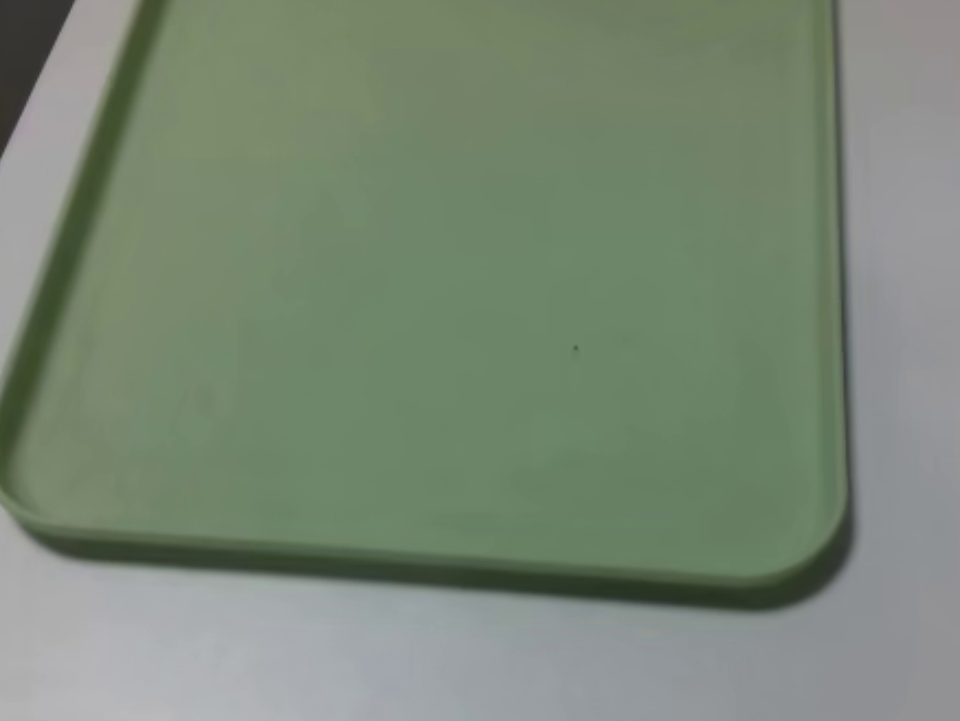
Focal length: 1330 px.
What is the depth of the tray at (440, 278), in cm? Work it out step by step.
True span ≈ 26.6 cm
Opposite edges: (45, 269), (838, 269)
Span in pixels = 838 − 45 = 793 px
Distance from the camera = focal length × true span / span in pixels = 1330 × 26.6 / 793 = 44.6 cm
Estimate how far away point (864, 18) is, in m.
0.529
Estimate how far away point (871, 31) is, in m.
0.524
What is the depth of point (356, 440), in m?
0.420
